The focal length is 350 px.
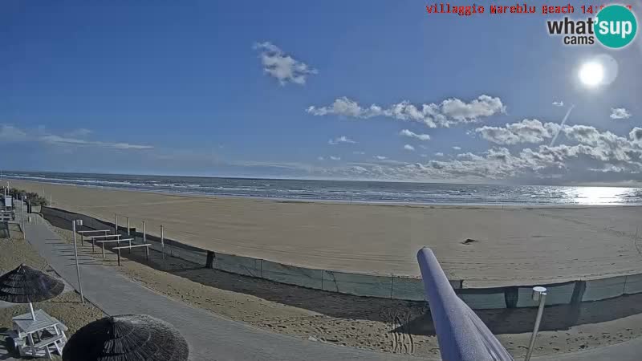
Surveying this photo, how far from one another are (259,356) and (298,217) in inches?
894

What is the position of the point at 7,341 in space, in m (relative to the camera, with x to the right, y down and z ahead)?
(-6.20, 3.18, 6.84)

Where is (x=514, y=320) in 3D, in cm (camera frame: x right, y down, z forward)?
(481, 348, 859)

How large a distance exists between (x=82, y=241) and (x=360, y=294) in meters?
13.3

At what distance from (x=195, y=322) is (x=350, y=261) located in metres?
7.77

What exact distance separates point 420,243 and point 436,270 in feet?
54.8

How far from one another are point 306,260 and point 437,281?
1240 cm

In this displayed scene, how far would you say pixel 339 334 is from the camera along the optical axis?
7.83 meters

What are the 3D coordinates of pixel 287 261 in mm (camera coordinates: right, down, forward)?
(-1412, 3418, 14648)

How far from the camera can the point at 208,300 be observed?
383 inches

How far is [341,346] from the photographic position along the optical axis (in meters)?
7.10

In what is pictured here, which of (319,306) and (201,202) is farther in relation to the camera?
(201,202)

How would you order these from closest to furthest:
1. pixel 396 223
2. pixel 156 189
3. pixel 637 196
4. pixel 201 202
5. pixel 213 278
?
pixel 213 278 → pixel 396 223 → pixel 201 202 → pixel 156 189 → pixel 637 196

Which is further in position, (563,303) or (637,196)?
(637,196)

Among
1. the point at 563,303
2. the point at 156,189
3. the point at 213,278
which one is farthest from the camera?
the point at 156,189

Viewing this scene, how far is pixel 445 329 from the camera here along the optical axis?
2.02 meters

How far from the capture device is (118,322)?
14.1 ft

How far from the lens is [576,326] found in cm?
836

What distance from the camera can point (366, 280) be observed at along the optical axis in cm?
973

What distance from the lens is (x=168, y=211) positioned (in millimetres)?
31641

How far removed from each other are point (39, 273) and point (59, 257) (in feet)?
25.9

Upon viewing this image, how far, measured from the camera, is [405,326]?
8250 millimetres

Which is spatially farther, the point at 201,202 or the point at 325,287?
the point at 201,202
